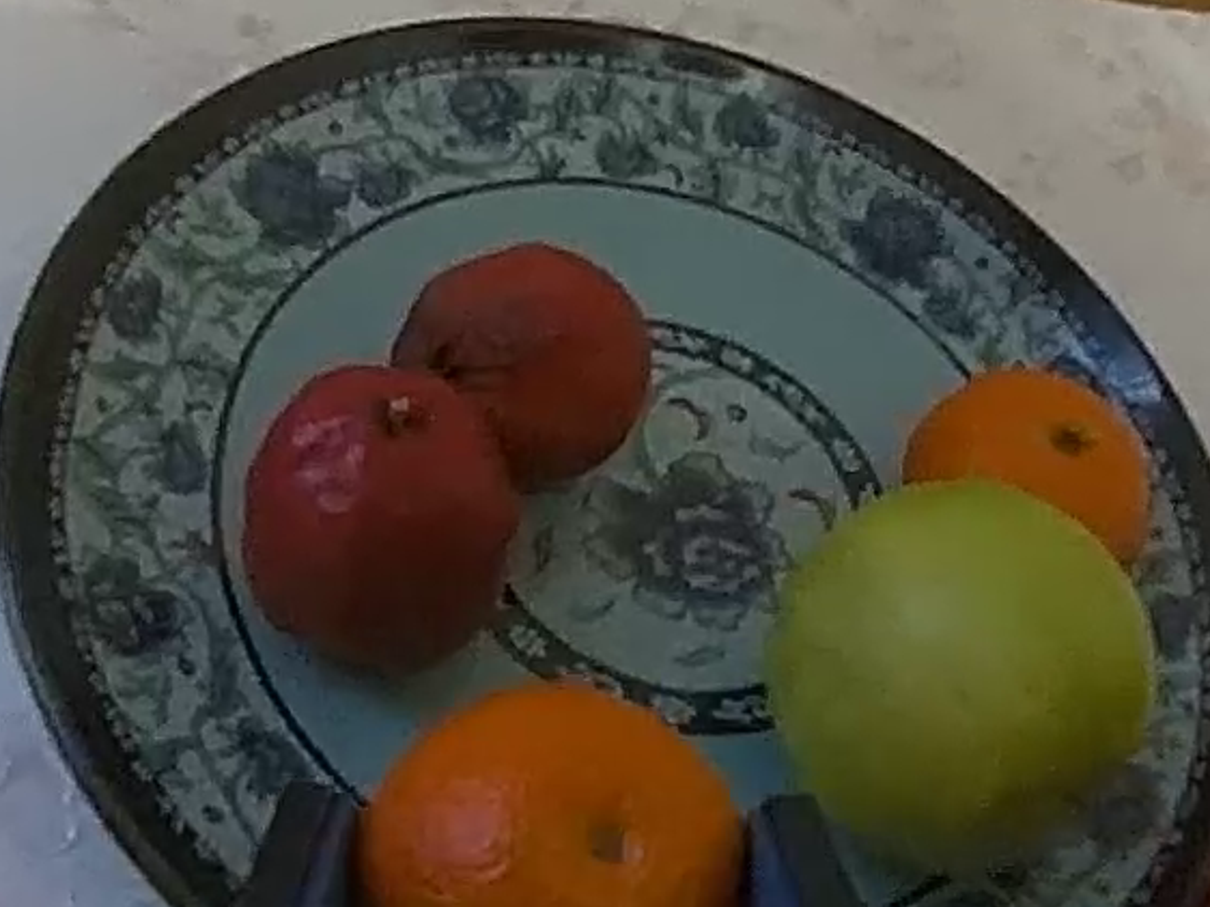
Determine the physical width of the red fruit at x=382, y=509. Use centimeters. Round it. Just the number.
3

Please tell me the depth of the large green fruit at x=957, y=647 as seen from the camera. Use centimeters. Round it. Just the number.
13

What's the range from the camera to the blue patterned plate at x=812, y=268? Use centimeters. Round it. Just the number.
22

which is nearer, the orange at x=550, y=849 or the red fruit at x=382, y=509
orange

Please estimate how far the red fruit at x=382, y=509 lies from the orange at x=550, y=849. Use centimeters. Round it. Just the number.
5

